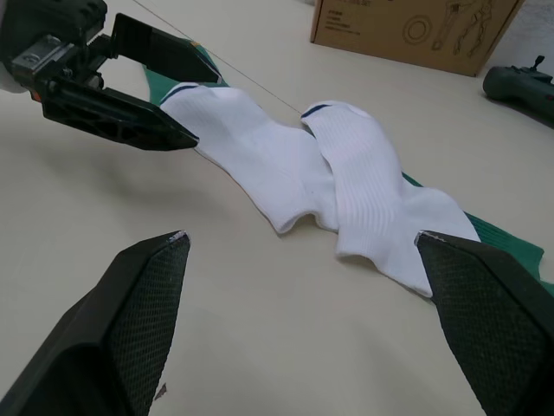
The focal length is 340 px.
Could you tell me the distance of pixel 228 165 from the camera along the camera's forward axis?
0.828 feet

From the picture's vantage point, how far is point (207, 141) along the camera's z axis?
0.875ft

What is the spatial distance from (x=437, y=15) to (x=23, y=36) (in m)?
0.474

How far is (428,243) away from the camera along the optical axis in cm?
9.6

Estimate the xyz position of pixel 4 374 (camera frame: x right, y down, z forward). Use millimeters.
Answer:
(-107, 66, 131)

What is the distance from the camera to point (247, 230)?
0.209m

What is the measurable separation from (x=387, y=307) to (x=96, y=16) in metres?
0.236

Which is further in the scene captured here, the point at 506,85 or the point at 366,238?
the point at 506,85

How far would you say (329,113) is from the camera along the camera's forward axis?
0.953ft

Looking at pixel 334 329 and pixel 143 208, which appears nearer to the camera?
pixel 334 329

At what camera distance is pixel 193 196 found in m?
0.223

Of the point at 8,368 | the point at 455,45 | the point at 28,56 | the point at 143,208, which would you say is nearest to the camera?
the point at 8,368

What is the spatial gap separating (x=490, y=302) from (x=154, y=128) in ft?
0.531

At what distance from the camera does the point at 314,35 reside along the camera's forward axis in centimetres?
47.3

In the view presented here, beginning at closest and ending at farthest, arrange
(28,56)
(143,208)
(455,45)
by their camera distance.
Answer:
(28,56)
(143,208)
(455,45)

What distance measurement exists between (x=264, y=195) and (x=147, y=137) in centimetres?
8.6

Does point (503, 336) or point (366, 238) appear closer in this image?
point (503, 336)

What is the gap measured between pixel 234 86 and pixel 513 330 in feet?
1.099

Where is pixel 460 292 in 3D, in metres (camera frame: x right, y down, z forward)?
(0.043, 0.020, 0.079)

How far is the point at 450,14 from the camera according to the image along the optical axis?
1.464 ft

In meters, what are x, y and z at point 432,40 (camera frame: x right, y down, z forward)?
(0.218, -0.234, 0.466)

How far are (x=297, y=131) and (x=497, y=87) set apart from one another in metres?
0.310

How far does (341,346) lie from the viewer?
0.163 meters
